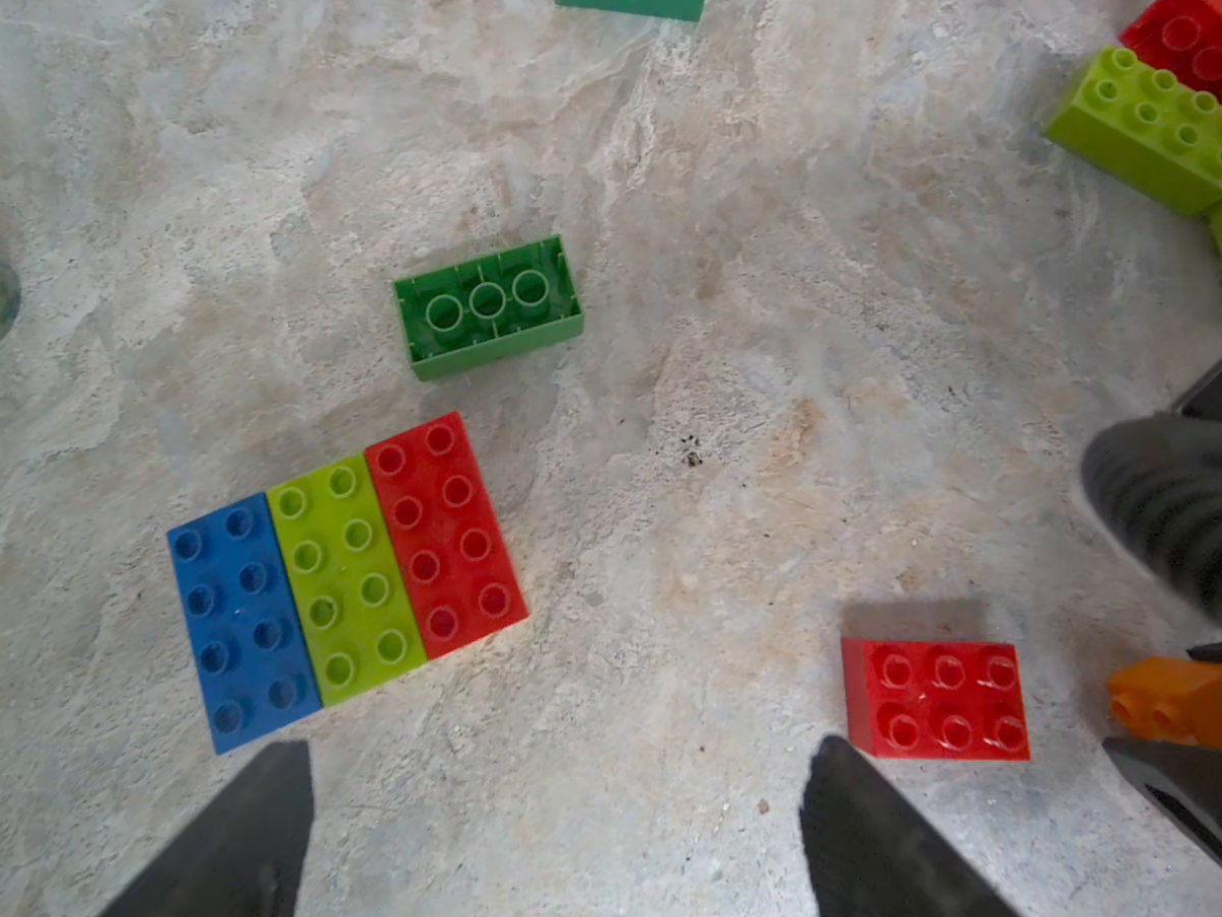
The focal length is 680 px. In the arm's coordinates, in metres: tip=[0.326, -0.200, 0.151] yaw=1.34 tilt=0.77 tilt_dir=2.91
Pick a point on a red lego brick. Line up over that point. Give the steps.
Red lego brick: pixel (433, 495)
Going straight down, the gripper lands at: (558, 667)
Gap right in the image ≈ -0.038 m
Gap up in the image ≈ 0.049 m
Image right, in the arm's axes = (cos(yaw), sin(yaw)) = (cos(1.34), sin(1.34)) = (0.229, 0.973)
Image up, in the arm's axes = (-sin(yaw), cos(yaw)) = (-0.973, 0.229)
Move = gap right × image right + gap up × image up = -0.038 × (0.229, 0.973) + 0.049 × (-0.973, 0.229) = (-0.056, -0.026) m
Goal = tip + move = (0.326, -0.200) + (-0.056, -0.026) = (0.270, -0.226) m
Distance to move = √((-0.056)² + (-0.026)²) = 0.062 m
Lined up already (within 0.02 m)? 0.062 ≥ 0.02, so no
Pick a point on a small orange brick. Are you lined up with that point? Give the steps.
Small orange brick: pixel (1176, 698)
Going straight down, the gripper lands at: (558, 667)
Gap right in the image ≈ 0.181 m
Gap up in the image ≈ -0.006 m
Image right, in the arm's axes = (cos(yaw), sin(yaw)) = (cos(1.34), sin(1.34)) = (0.229, 0.973)
Image up, in the arm's axes = (-sin(yaw), cos(yaw)) = (-0.973, 0.229)
Move = gap right × image right + gap up × image up = 0.181 × (0.229, 0.973) + (-0.006) × (-0.973, 0.229) = (0.047, 0.175) m
Goal = tip + move = (0.326, -0.200) + (0.047, 0.175) = (0.373, -0.025) m
Distance to move = √(0.047² + 0.175²) = 0.181 m
Lined up (within 0.02 m)? 0.181 ≥ 0.02, so no
